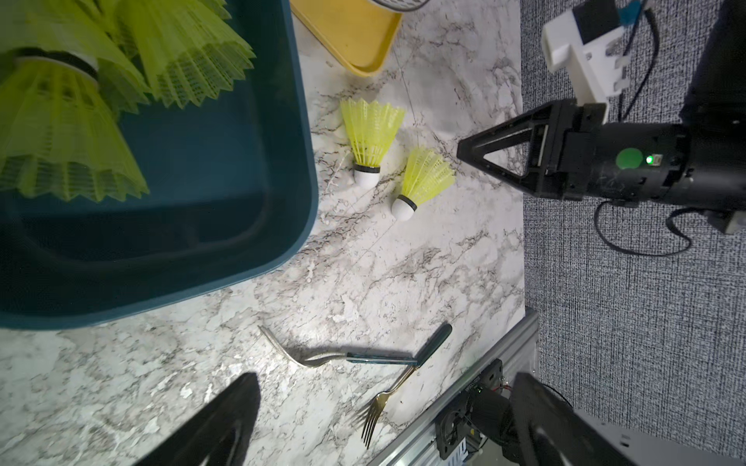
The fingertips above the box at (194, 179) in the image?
No.
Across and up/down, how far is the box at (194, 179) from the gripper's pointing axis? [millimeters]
Shift 133 mm left and 39 mm up.
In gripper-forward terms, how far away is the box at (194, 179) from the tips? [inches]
4.8 in in the pointing direction.
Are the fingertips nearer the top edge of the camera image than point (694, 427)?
Yes.
